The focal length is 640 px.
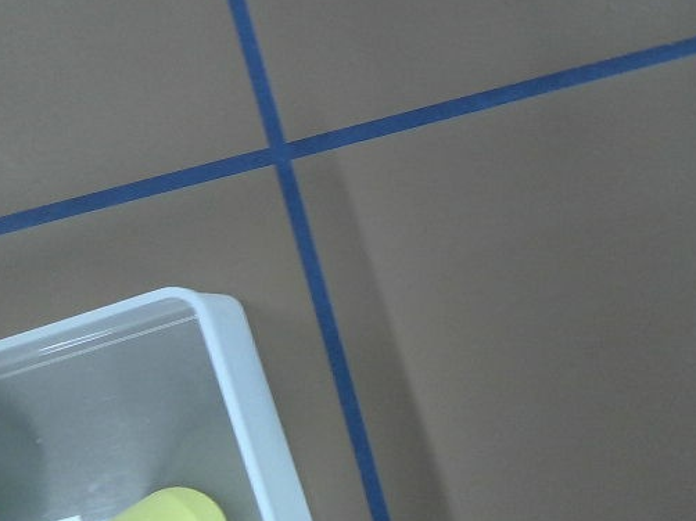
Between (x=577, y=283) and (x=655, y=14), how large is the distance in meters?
0.17

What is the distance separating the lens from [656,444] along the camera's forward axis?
36.3 cm

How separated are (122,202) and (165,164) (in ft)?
0.11

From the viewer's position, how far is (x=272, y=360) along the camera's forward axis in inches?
14.53

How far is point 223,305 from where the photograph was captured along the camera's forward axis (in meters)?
0.34

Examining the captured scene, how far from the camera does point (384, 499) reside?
36.6cm

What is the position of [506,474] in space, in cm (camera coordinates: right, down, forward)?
(9.0, 12.2, 36.5)

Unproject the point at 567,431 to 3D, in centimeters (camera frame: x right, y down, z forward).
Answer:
(12.6, 9.8, 36.4)

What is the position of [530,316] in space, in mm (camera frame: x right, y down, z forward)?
(105, 32, 366)

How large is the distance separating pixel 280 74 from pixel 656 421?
0.966 feet

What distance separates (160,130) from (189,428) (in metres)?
0.17

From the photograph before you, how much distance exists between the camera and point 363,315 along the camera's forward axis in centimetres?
36.8

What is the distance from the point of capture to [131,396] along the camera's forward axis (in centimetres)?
36.9

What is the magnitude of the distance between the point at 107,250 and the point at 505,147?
23.4cm

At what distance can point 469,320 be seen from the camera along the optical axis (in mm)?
367

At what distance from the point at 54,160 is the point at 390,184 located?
0.624 ft

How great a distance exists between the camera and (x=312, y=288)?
0.37 meters

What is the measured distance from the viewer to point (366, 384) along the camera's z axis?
368 mm
